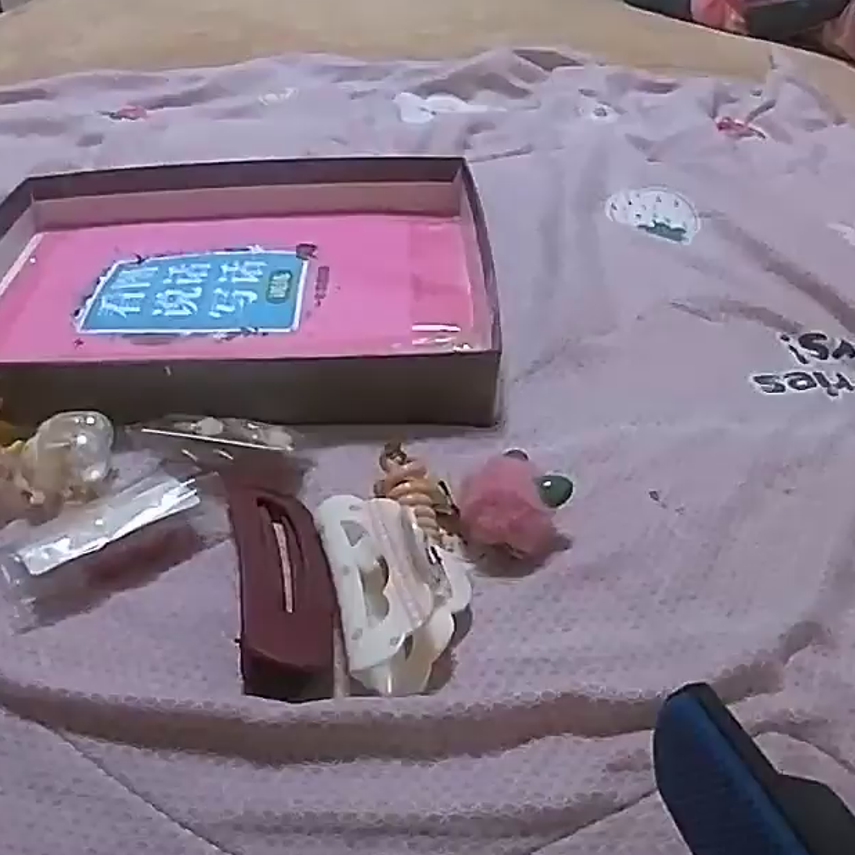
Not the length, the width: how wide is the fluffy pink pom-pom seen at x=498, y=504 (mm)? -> Best guess: 30 mm.
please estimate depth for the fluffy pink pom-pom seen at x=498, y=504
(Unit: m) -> The camera is 0.298 m from the fluffy pink pom-pom seen at x=498, y=504.
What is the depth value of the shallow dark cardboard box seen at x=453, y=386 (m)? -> I'd say 0.364 m.
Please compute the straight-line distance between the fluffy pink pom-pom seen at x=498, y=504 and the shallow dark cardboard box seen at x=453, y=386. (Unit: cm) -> About 8.1 cm, straight-line.
